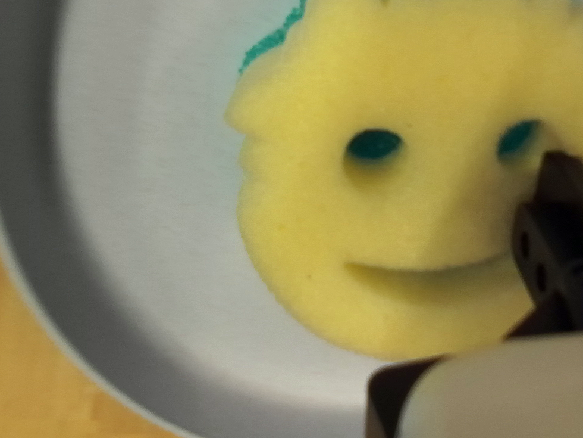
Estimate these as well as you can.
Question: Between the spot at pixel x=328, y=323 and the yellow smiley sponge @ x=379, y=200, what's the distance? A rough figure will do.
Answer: 34 mm.

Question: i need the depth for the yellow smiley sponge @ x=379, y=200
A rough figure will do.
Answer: 146 mm.

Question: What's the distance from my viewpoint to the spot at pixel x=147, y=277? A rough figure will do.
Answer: 199 mm.

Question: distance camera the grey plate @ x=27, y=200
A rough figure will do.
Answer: 164 mm.

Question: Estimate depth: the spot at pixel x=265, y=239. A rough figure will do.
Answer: 146 mm.

